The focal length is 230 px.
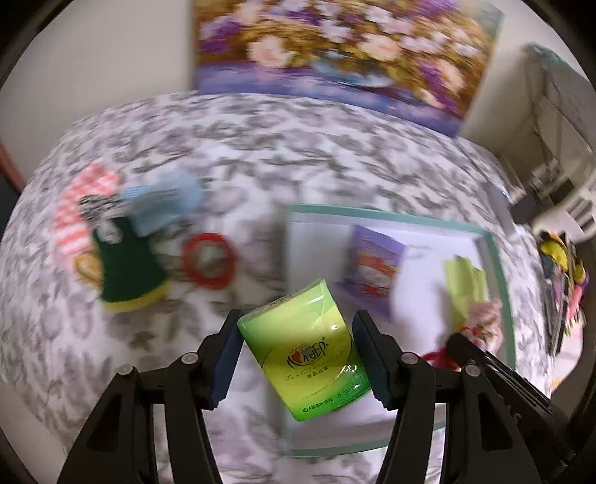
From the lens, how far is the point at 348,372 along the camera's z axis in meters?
0.10

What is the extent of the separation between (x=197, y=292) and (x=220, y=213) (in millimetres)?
94

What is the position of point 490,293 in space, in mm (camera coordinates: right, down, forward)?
(274, 53, 235)

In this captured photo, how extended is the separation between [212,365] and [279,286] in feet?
0.49

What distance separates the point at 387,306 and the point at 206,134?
0.35 meters

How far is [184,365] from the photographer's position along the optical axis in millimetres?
68

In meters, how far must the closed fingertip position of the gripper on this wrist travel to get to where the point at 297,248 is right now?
0.11

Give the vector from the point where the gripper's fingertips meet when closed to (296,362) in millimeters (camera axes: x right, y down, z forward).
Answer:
(0, 14, -34)

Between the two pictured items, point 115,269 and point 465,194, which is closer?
point 115,269

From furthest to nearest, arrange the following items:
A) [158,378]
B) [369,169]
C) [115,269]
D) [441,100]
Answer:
[441,100]
[369,169]
[115,269]
[158,378]

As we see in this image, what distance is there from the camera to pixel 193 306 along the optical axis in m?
0.20

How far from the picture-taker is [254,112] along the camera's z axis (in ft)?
1.12

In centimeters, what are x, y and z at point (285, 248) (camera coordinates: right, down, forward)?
(-1.2, -0.7, 23.7)

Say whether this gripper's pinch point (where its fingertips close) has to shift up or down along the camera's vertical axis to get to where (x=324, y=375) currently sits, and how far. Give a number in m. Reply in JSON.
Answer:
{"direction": "down", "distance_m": 0.022}

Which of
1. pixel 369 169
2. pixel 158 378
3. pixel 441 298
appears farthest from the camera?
pixel 369 169

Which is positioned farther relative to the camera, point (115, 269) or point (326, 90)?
point (326, 90)

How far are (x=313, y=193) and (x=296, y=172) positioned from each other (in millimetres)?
40

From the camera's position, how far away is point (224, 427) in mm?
158

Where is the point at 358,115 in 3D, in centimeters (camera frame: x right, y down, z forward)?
(11.8, -26.7, 36.7)

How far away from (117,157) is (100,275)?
0.865 ft

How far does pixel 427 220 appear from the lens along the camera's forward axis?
9.41 inches

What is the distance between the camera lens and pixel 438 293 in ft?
0.75

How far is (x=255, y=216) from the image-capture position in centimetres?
25.0

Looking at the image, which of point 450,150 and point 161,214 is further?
point 450,150

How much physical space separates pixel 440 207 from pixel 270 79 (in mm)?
389

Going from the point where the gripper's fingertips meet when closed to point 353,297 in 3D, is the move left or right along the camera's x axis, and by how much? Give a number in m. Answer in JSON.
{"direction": "right", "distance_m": 0.049}

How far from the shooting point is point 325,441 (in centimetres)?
15.7
